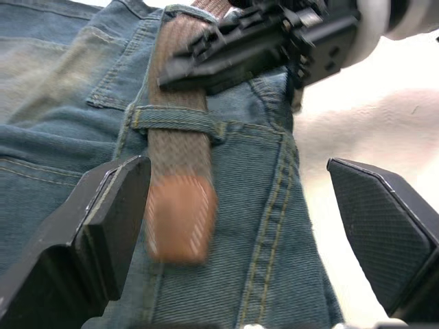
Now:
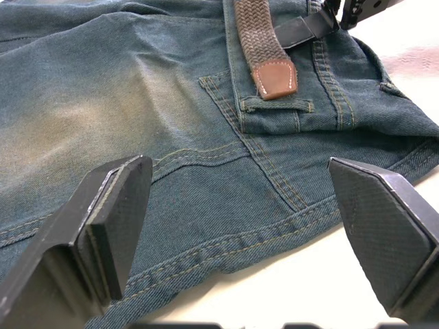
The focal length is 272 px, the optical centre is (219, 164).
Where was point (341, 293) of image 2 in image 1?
out of view
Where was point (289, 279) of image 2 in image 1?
out of view
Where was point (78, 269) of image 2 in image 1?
on the gripper
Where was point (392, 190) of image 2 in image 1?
on the gripper
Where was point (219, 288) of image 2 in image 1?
out of view
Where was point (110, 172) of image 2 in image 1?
on the gripper
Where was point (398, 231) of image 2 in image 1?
on the gripper
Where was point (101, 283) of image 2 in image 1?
on the gripper
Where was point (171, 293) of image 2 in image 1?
out of view
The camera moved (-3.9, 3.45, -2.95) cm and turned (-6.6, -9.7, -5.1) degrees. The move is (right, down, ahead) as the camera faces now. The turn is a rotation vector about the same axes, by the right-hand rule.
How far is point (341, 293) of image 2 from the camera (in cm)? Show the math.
Match in image 1: out of view, so can't triangulate
Depth ≈ 14.5 cm
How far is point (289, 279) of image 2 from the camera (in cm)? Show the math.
Match in image 1: out of view, so can't triangulate
Depth ≈ 15.3 cm
